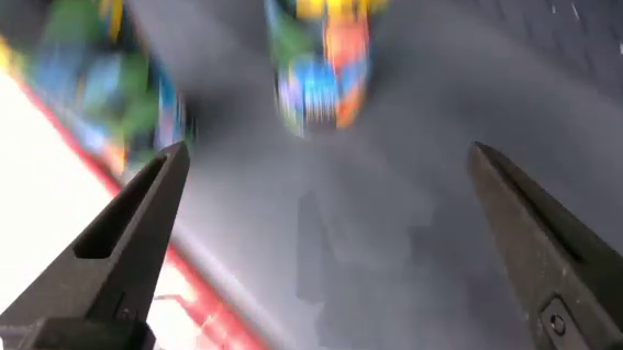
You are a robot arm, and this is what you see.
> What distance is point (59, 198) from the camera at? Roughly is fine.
10 in, roughly.
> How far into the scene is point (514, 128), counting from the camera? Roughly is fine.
About 10 in.
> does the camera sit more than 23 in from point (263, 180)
no
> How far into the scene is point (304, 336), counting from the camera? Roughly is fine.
It's about 8 in away.
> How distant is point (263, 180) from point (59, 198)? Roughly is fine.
Somewhere around 6 in.
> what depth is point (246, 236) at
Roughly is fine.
The depth is 9 in.
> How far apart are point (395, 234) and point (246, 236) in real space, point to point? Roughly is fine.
About 4 in apart.
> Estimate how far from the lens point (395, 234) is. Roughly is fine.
9 in or so.
